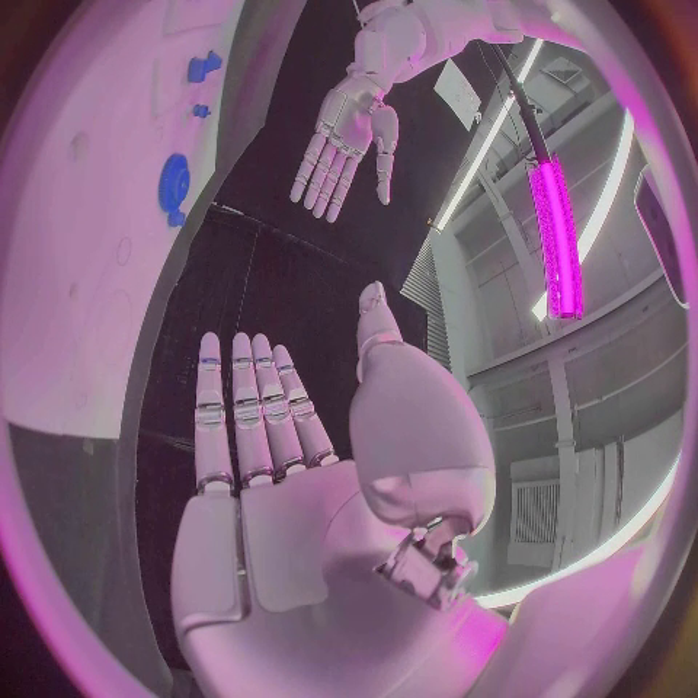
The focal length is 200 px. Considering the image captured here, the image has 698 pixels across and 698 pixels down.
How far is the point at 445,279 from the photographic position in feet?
6.769

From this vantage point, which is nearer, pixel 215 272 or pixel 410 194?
pixel 215 272

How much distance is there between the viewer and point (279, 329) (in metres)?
0.828

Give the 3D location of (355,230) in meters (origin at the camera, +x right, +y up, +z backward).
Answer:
(0.072, 0.513, -1.000)

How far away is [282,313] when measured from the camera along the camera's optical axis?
2.782 ft

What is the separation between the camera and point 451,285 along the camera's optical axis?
212.3 centimetres

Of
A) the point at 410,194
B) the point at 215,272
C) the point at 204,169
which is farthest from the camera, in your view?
the point at 410,194

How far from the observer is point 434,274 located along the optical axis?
193.6 cm

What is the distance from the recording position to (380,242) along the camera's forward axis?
1061mm

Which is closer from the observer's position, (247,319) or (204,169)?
(204,169)

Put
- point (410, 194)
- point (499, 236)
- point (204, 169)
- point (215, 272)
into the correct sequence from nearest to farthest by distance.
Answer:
point (204, 169) → point (215, 272) → point (410, 194) → point (499, 236)

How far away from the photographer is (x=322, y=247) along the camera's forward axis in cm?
102.2

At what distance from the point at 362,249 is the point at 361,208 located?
190 mm

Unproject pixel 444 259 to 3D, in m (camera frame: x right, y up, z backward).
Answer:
(1.276, 0.893, -2.189)

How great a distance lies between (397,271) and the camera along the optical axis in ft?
3.917

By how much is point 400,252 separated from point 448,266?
1.518 m

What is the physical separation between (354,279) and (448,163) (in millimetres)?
791

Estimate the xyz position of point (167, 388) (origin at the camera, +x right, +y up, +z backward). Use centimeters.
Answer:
(-64.7, -12.1, -56.0)

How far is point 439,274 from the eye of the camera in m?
2.021

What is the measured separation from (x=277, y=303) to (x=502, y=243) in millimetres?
3107

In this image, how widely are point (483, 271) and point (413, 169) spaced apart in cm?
239.2

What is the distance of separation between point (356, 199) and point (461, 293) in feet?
6.515

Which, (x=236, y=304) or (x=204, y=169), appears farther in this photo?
(x=236, y=304)
